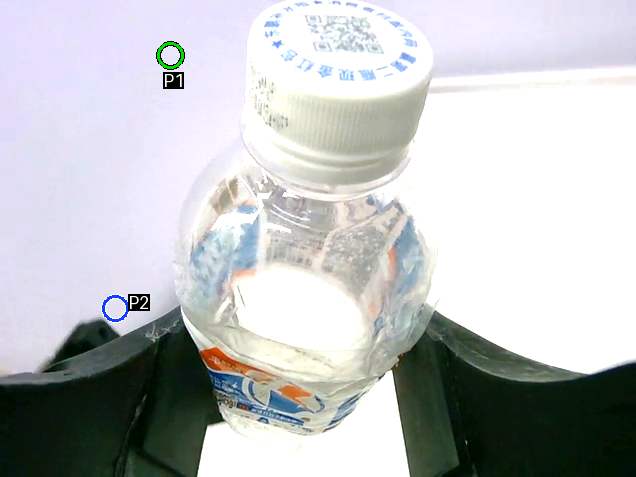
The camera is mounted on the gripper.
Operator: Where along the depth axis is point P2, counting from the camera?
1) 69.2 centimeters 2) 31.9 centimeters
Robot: 1
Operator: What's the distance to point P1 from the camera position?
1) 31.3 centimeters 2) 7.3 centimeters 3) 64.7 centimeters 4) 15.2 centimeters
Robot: 3
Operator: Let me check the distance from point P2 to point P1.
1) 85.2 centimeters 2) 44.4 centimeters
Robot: 2
